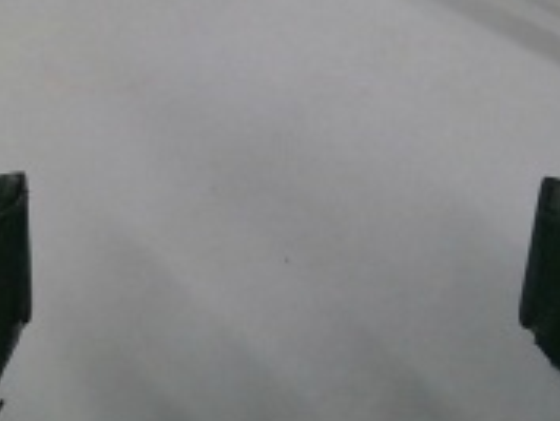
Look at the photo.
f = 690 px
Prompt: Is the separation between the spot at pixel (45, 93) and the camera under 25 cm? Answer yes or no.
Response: yes

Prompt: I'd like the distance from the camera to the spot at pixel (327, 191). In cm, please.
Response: 14.7 cm

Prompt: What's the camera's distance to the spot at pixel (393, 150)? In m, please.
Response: 0.153 m

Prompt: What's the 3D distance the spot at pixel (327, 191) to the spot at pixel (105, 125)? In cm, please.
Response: 5.5 cm

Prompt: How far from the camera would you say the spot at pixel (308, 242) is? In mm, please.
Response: 141 mm

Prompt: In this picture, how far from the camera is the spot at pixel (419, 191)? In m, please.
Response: 0.147 m

